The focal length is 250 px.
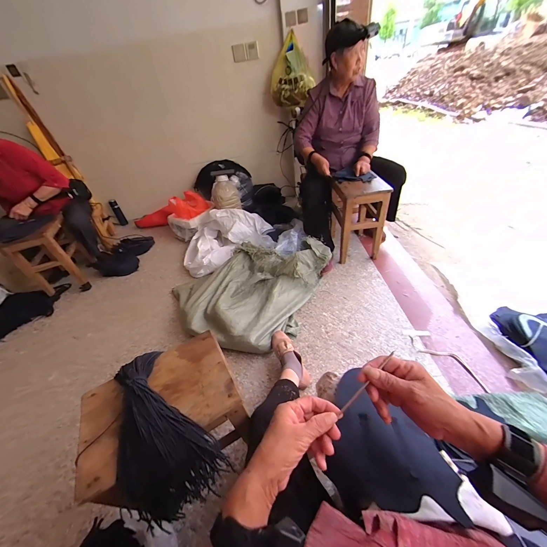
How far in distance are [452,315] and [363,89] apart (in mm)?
1283

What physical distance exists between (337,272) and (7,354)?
1720 mm

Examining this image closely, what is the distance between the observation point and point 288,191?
228.9cm

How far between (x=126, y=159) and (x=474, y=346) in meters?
2.805

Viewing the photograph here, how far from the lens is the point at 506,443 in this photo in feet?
0.944

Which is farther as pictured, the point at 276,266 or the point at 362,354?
the point at 276,266

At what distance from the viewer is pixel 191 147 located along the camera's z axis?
2.276 metres

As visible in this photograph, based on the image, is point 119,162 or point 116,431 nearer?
point 116,431

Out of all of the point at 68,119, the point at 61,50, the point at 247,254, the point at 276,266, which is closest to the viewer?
the point at 276,266

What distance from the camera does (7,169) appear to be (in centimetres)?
145.2

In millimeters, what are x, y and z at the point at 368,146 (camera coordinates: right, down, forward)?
(568, -761, 1480)

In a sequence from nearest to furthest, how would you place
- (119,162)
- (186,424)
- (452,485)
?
(452,485)
(186,424)
(119,162)

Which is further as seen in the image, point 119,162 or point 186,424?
point 119,162

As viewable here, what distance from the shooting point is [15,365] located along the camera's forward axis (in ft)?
3.723

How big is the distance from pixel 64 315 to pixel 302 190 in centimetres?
156.7

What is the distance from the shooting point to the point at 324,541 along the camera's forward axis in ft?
1.135

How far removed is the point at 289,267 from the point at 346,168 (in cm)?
79.4

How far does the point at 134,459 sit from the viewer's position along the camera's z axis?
460 mm

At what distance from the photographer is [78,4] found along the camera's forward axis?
1564mm

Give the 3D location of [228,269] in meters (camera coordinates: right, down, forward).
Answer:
(-0.236, -0.021, 1.305)

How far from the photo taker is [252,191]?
2052mm

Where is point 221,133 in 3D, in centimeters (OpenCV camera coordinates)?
(-45.3, -123.1, 216.8)

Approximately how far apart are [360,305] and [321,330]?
0.254 m
